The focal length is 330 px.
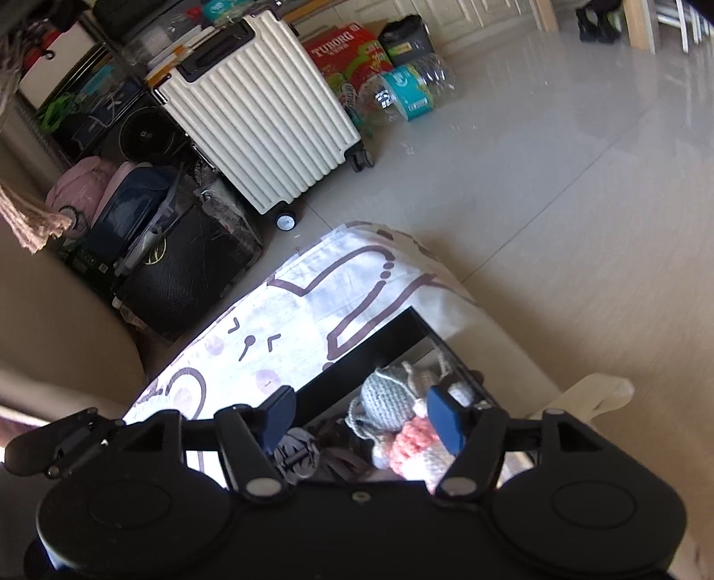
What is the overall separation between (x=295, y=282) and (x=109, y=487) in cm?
40.9

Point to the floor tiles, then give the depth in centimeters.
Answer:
[557,133], 61.7 centimeters

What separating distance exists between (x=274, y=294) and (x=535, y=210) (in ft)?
1.582

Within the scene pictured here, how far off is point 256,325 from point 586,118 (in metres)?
0.895

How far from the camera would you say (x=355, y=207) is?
79.7cm

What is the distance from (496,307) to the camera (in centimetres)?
48.6

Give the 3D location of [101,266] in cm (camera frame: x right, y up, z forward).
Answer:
(-92.4, 15.6, 89.7)

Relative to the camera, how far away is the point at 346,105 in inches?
37.78

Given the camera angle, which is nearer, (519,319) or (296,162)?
(519,319)

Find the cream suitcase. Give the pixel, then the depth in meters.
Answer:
[259, 125], 0.686 meters

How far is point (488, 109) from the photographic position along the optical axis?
0.788 m

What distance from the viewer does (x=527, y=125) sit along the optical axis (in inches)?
26.75

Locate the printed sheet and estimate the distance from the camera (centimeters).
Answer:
(312, 307), 40.6 centimeters

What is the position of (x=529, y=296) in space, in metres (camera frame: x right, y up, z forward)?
(0.255, 0.021, 0.469)

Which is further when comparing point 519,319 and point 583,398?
point 519,319

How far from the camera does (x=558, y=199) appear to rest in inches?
20.82

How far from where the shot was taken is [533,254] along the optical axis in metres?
0.500

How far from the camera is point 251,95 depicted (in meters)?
0.629

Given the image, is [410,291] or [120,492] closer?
[120,492]

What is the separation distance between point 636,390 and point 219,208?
0.913 m
